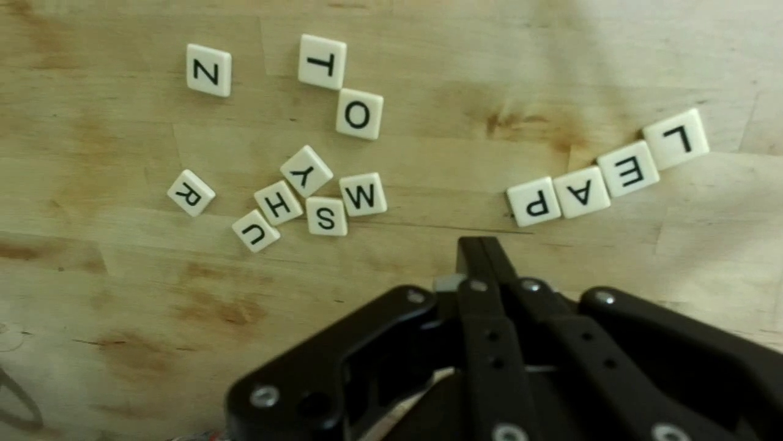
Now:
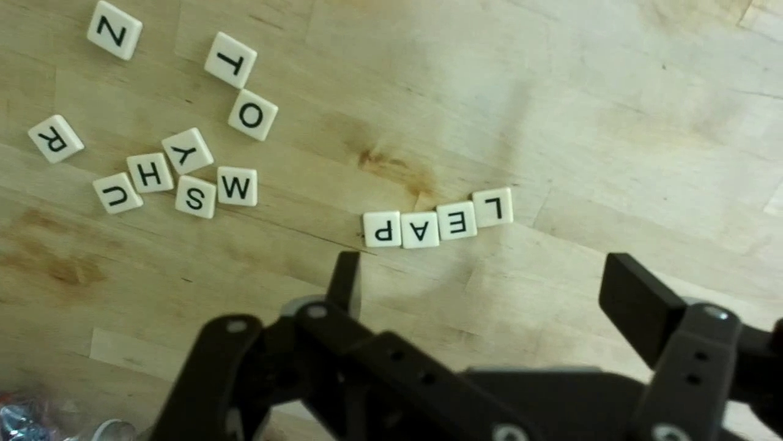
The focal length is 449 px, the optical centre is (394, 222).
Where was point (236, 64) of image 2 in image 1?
[328, 63]
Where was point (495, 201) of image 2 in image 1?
[678, 131]
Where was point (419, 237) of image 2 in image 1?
[583, 201]
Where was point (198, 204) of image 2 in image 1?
[330, 223]
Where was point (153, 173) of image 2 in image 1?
[280, 202]
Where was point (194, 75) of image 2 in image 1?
[291, 89]
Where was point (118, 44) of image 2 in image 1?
[215, 82]
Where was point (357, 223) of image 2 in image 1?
[502, 202]
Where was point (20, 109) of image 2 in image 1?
[156, 174]
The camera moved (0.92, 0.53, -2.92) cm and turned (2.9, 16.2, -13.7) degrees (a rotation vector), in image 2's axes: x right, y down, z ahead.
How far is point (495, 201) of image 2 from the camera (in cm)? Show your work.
Same point in image 1: (678, 131)
Lens distortion: small
Corrected for the turn = (678, 131) rotated by (-2.9, -16.2, 13.7) degrees = (532, 211)
Shift in x = 532 - 495 = 37 px
Pixels from centre = 532 - 394 = 138 px
Depth = (focal length * move right - pixels from centre * move ahead) / shift = (449 * 0.92 - 138 * (-2.92)) / 37 = (413.08 - (-402.96)) / 37 = 816.04 / 37 = 22.1 cm
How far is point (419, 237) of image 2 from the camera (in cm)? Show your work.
Same point in image 1: (583, 201)
Lens distortion: small
Corrected for the turn = (583, 201) rotated by (-2.9, -16.2, 13.7) degrees = (444, 252)
Shift in x = 444 - 419 = 25 px
Pixels from centre = 444 - 394 = 50 px
Depth = (focal length * move right - pixels from centre * move ahead) / shift = (449 * 0.92 - 50 * (-2.92)) / 25 = (413.08 - (-146)) / 25 = 559.08 / 25 = 22.4 cm
